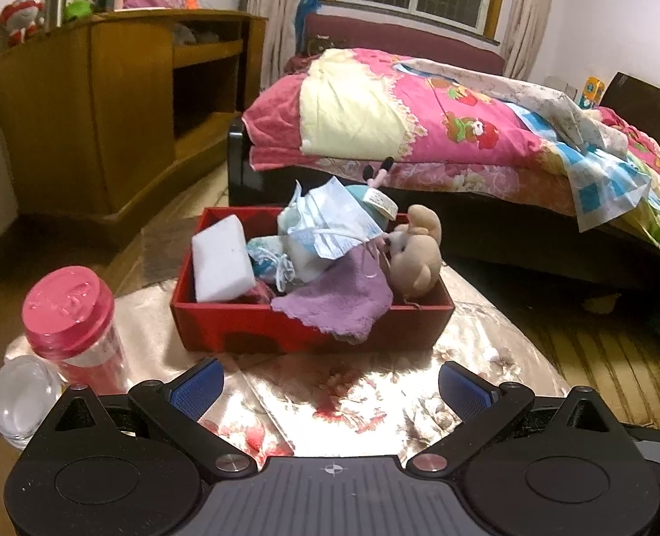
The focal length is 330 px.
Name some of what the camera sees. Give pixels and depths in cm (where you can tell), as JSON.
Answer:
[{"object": "floral tablecloth", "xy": [343, 397], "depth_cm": 31.4}, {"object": "white sponge", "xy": [221, 258], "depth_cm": 32.4}, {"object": "pink quilt", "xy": [446, 115], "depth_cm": 52.6}, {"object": "glass ball", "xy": [21, 401]}, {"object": "pink-lidded clear jar", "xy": [72, 316]}, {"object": "purple towel", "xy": [334, 300], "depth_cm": 30.4}]

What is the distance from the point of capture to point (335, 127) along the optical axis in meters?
0.517

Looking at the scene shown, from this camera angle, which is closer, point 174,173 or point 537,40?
point 174,173

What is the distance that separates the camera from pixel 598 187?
52.7cm

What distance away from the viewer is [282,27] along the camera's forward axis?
2.172 meters

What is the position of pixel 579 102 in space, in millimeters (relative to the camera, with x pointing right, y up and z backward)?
(2070, 1429, -1954)

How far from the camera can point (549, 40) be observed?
2095mm

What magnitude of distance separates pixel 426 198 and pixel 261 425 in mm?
489

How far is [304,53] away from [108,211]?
226.3 centimetres

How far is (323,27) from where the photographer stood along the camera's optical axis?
219.9cm

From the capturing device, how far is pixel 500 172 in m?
0.559

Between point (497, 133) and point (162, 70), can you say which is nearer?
point (497, 133)

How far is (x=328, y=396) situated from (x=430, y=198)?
43.1 cm

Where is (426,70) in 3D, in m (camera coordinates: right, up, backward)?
(0.293, 0.614, -0.871)

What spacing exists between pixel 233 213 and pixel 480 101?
510 millimetres

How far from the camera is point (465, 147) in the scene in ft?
1.713

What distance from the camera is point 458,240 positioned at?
659mm

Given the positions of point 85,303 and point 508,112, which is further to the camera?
point 508,112
